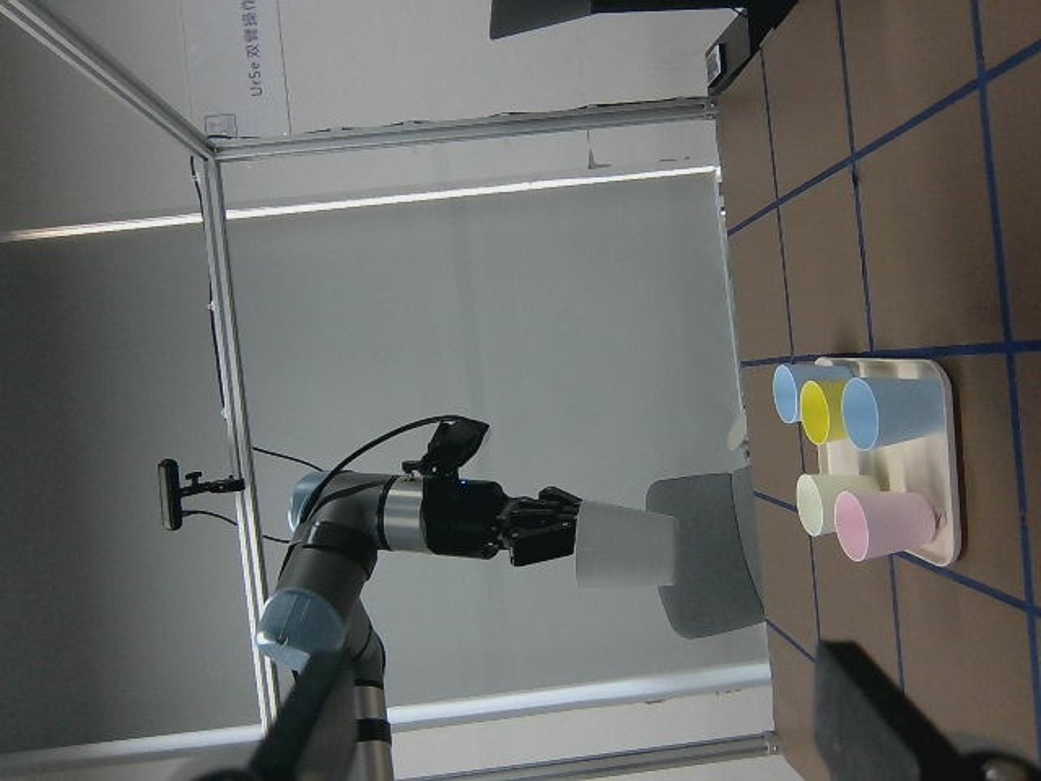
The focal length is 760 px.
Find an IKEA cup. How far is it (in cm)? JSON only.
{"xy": [875, 524], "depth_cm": 80.2}
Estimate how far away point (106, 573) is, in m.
2.491
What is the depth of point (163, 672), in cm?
249.8
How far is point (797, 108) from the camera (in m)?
1.050
